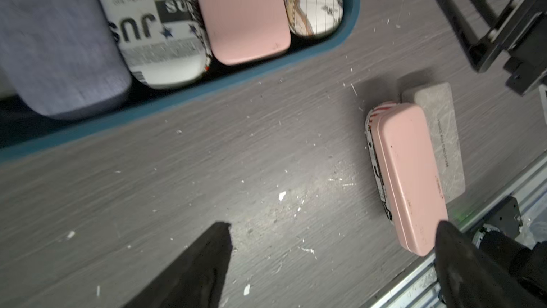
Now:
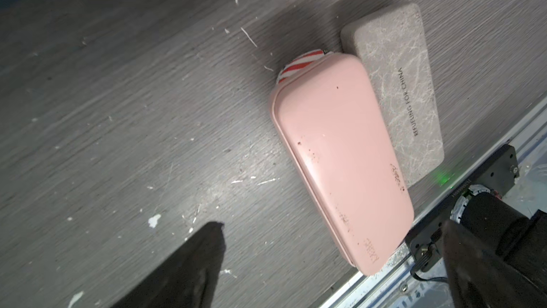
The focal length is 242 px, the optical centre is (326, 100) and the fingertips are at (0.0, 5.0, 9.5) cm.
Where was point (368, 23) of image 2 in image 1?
[422, 89]
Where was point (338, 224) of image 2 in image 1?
[405, 206]
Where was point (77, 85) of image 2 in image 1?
[271, 102]
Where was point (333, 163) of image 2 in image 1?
[405, 165]
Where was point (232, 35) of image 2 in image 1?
[346, 87]
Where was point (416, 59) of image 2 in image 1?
[448, 115]
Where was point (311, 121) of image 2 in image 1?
[397, 135]
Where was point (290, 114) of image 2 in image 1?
[388, 129]
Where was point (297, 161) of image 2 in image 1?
[385, 160]
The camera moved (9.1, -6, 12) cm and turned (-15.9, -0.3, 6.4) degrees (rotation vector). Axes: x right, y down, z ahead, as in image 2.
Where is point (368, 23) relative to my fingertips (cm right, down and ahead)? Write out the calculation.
Match in image 1: (422, 89)
Lens distortion: small
Corrected for the turn = (422, 89) rotated by (15.9, 0.3, -6.4) degrees = (423, 7)
Disparity in x = 423 - 368 = 55 px
Pixels from centre = 423 - 326 = 97 px
Depth = (focal length * move right - pixels from centre * move ahead) / disparity = (242 * 9.1 - 97 * 12) / 55 = (2202.2 - 1164) / 55 = 1038.2 / 55 = 18.9 cm
Right of the camera: about 3.3 cm
Down from the camera: about -5.6 cm
From the fingertips = (right, down, depth) - fingertips = (3.3, -5.6, 18.9) - (0.0, 5.0, 9.5) = (3.3, -10.6, 9.4) cm
Between the fingers? no
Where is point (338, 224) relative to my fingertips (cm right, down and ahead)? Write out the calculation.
Match in image 1: (405, 206)
Lens distortion: small
Corrected for the turn = (405, 206) rotated by (15.9, 0.3, -6.4) degrees = (408, 125)
Disparity in y = 125 - 224 = -99 px
Pixels from centre = 125 - 100 = 25 px
Depth = (focal length * move down - pixels from centre * move ahead) / disparity = (242 * (-6) - 25 * 12) / (-99) = (-1452 - 300) / (-99) = -1752 / (-99) = 17.7 cm
Right of the camera: about 0.9 cm
Down from the camera: about 8.5 cm
From the fingertips = (right, down, depth) - fingertips = (0.9, 8.5, 17.7) - (0.0, 5.0, 9.5) = (0.9, 3.5, 8.2) cm
Between the fingers? no
